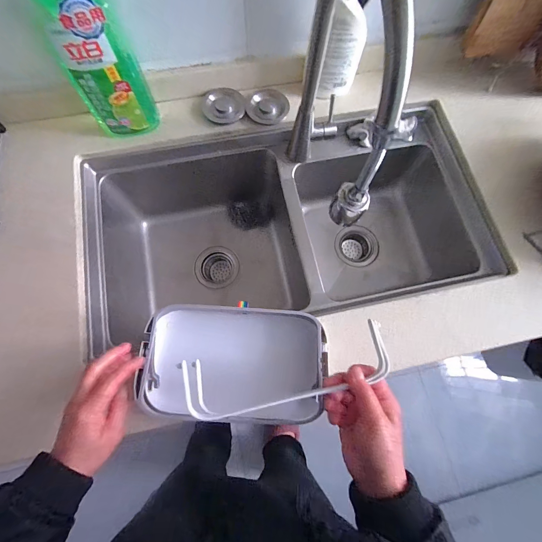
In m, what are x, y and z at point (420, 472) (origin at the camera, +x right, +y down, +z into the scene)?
(0.567, 0.761, 1.096)

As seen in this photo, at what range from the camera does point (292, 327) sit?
45.5 cm

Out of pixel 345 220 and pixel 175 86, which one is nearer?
pixel 345 220

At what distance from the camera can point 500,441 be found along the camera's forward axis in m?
1.138

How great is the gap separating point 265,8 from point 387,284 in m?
0.618

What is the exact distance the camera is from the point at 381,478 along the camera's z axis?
28.1 centimetres

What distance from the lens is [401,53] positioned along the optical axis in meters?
0.237

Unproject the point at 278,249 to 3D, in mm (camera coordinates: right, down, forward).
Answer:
(19, -54, 716)

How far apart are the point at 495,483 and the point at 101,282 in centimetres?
159.7

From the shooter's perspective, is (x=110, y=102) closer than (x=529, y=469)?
Yes

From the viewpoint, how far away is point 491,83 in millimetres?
586

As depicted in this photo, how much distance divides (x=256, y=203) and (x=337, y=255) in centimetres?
23.5

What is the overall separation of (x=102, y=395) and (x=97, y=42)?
455mm

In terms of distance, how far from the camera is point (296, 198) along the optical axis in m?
0.580

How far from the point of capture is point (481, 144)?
1.945 ft

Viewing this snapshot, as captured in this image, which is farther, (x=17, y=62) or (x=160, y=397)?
(x=17, y=62)

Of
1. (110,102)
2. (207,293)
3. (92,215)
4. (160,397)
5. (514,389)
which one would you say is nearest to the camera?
(160,397)

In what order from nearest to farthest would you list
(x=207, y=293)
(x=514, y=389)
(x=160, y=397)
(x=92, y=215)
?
1. (x=160, y=397)
2. (x=92, y=215)
3. (x=207, y=293)
4. (x=514, y=389)

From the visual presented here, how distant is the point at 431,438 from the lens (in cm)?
110.0

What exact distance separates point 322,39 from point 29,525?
630 mm

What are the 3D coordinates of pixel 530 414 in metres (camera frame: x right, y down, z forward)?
(0.985, 0.543, 1.099)

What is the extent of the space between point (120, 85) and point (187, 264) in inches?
14.75

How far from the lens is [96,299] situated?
0.483 metres
